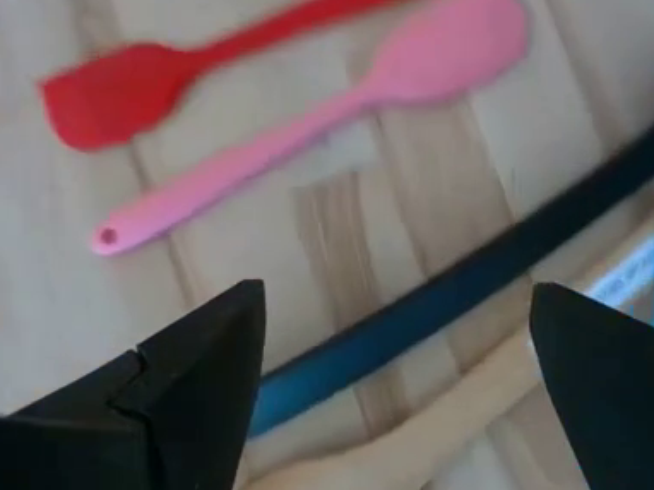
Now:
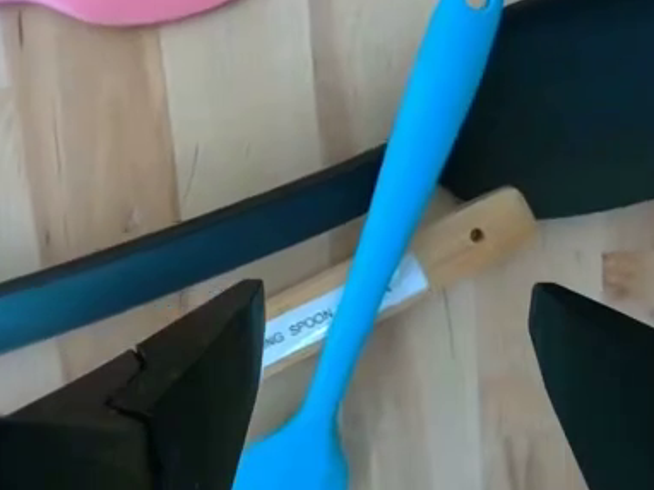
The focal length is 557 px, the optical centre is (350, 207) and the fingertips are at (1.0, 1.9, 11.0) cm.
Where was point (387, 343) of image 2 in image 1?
out of view
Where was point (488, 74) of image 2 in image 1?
out of view
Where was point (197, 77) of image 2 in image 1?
[500, 120]
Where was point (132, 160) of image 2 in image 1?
[469, 188]
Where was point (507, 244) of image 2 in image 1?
out of view
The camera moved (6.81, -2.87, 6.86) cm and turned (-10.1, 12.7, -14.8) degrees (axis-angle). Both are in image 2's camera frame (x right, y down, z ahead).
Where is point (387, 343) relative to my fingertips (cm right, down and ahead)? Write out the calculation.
In image 1: out of view, so can't triangulate
Depth by eye ≈ 18.1 cm
Right of the camera = (x - centre x) × depth / focal length = (387 - 350) × 18.1 / 557 = 1.2 cm
Down from the camera = (y - centre y) × depth / focal length = (343 - 207) × 18.1 / 557 = 4.4 cm
Offset = (right, down, depth) - fingertips = (1.2, 4.4, 18.1) - (1.0, 1.9, 11.0) = (0.2, 2.5, 7.1) cm
Between the fingers? no
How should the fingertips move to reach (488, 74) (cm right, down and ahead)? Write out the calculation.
In image 1: out of view, so can't triangulate
Depth by eye ≈ 15.0 cm
Right of the camera = (x - centre x) × depth / focal length = (488 - 350) × 15.0 / 557 = 3.7 cm
Down from the camera = (y - centre y) × depth / focal length = (74 - 207) × 15.0 / 557 = -3.6 cm
Offset = (right, down, depth) - fingertips = (3.7, -3.6, 15.0) - (1.0, 1.9, 11.0) = (2.7, -5.5, 4.0) cm
Between the fingers? no
